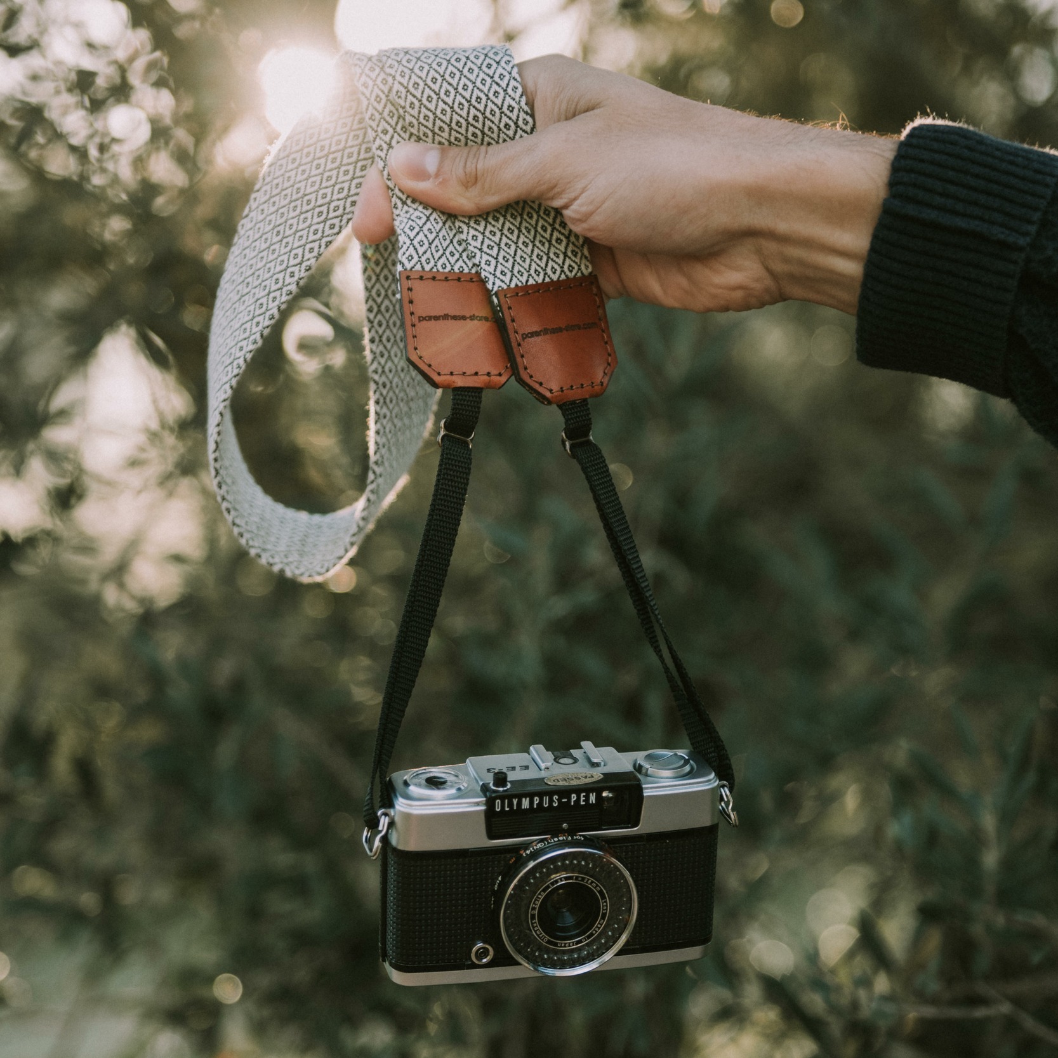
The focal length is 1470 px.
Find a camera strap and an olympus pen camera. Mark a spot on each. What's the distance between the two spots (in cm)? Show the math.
Camera strap: at (423, 344), depth ≈ 50.7 cm
Olympus pen camera: at (547, 866), depth ≈ 50.9 cm
Gap across the image ≈ 18.5 cm
Depth gap = 50.9 − 50.7 = 0.2 cm
Distance = √(gap across the image² + depth gap²) = √(18.5² + 0.2²) = 18.5 cm
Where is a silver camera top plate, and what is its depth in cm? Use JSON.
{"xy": [469, 784], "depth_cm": 51.4}
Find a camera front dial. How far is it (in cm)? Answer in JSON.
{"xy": [566, 905], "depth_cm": 52.4}
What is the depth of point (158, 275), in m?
0.74
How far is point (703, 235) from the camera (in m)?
0.57
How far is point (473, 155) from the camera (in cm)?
54.0
